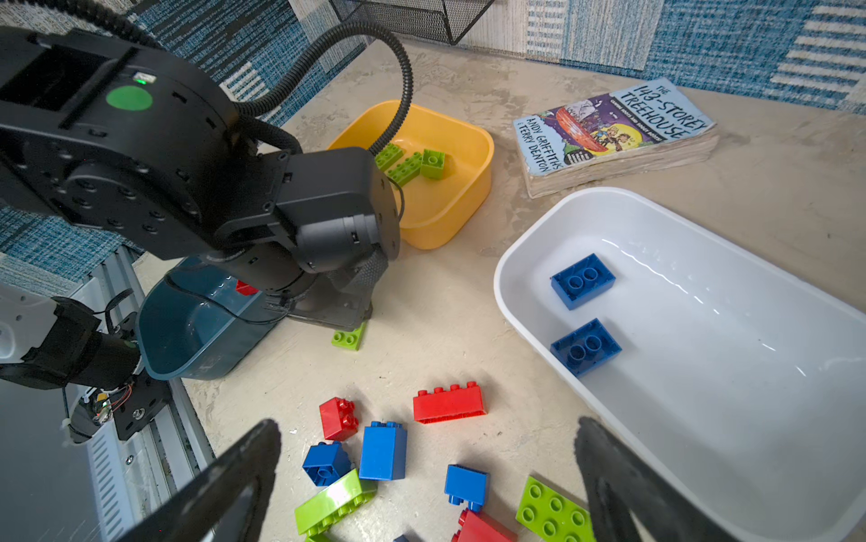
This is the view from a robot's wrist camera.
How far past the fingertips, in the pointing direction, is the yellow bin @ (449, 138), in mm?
The yellow bin @ (449, 138): 412mm.
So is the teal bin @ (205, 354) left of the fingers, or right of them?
Left!
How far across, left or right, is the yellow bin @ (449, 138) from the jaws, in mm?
It's 27mm right.
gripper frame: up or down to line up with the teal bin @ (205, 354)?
It's down.
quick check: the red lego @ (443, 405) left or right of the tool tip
Going by the photo, right.
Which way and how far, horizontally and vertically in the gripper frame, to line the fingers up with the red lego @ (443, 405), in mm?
The gripper should go 13mm right and 145mm down.
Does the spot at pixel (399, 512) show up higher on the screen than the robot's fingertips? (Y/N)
N.
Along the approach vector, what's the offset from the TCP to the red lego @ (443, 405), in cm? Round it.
Something like 14cm.
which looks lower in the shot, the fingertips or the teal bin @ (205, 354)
The fingertips are lower in the shot.
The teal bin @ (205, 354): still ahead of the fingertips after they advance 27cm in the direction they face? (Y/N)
N
